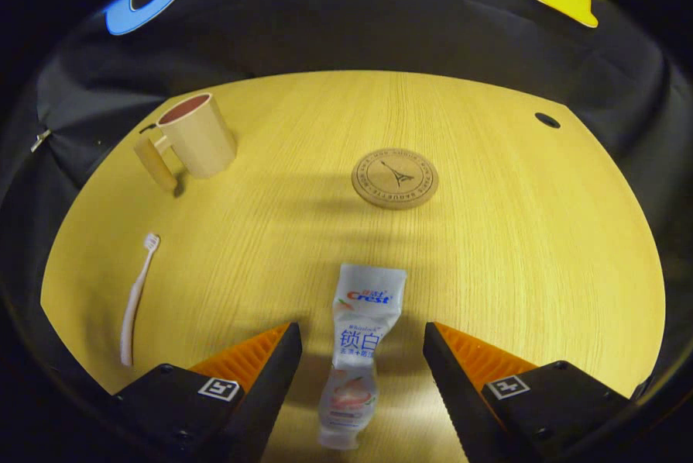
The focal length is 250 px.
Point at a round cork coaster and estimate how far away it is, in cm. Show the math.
Pixel: (394, 177)
Edge pixels: (351, 178), (437, 178)
Apparent size = 437 − 351 = 86 px
Actual size ≈ 8.9 cm
Distance = focal length × actual size / apparent size = 250 × 8.9 / 86 = 25.9 cm
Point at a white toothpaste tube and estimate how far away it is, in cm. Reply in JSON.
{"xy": [353, 374], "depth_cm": 12.0}
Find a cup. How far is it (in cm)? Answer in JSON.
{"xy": [198, 136], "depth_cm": 22.0}
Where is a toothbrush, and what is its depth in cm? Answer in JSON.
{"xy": [150, 239], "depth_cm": 21.1}
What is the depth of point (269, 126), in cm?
32.9
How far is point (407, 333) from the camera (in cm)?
16.5
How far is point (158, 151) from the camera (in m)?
0.20
